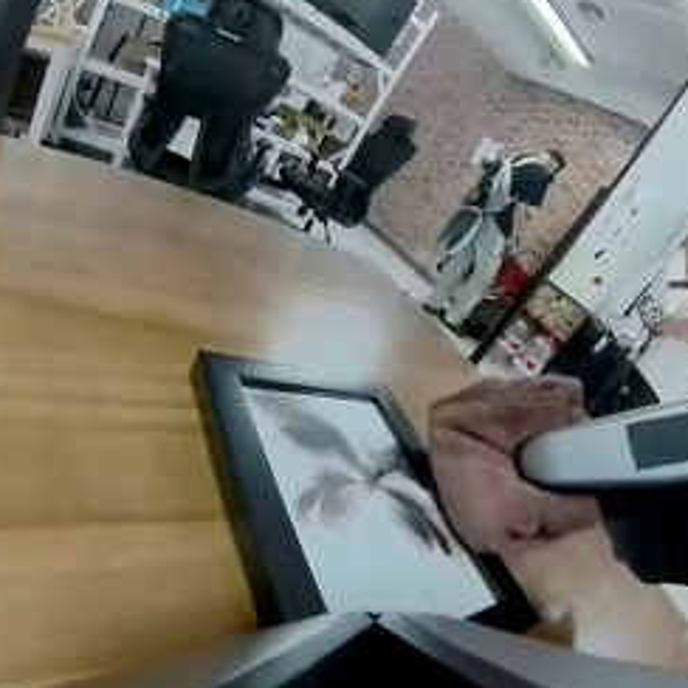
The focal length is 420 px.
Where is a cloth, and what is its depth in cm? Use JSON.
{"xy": [494, 469], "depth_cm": 18.5}
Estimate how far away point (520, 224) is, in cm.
316.0
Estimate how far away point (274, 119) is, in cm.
270.0
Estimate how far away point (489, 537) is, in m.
0.177
